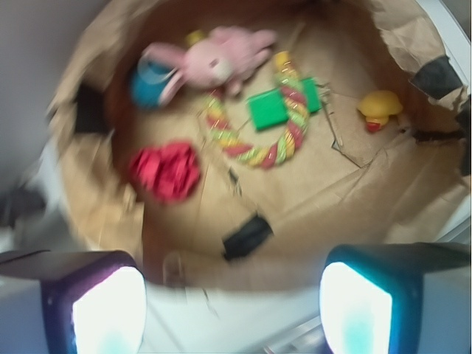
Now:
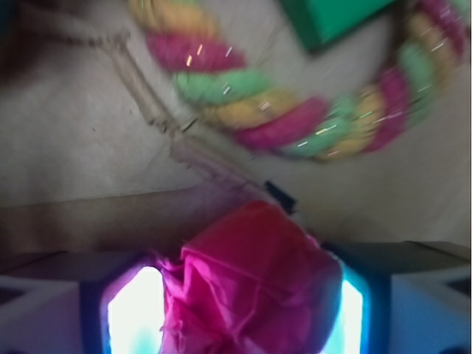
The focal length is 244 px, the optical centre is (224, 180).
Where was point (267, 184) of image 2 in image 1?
[229, 169]
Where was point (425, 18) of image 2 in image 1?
[289, 127]
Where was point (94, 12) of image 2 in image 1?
[191, 101]
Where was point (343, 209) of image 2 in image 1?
[257, 189]
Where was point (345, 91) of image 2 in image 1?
[266, 146]
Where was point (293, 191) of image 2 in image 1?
[239, 176]
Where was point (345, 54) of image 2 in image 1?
[269, 134]
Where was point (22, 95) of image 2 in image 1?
[160, 119]
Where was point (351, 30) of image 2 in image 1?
[273, 126]
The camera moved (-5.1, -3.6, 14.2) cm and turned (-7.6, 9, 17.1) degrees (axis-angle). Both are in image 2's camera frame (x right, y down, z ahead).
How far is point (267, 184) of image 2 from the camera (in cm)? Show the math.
In image 1: (229, 169)
Lens distortion: small
With the camera's turn undone = (229, 169) rotated by (7.6, -9, -17.1) degrees = (182, 141)
Parallax in x = 182 − 267 = -85 px
Pixels from centre = 182 − 224 = -42 px
Depth = (focal length × move right − pixels from centre × move ahead) ÷ parallax = (244 × (-5.1) − (-42) × 14.2) ÷ (-85) = (-1244.4 − (-596.4)) ÷ (-85) = -648 ÷ (-85) = 7.6 cm
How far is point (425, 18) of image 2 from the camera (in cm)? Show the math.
In image 1: (289, 127)
Lens distortion: too large to triangulate
Depth by eye ≈ 5.8 cm
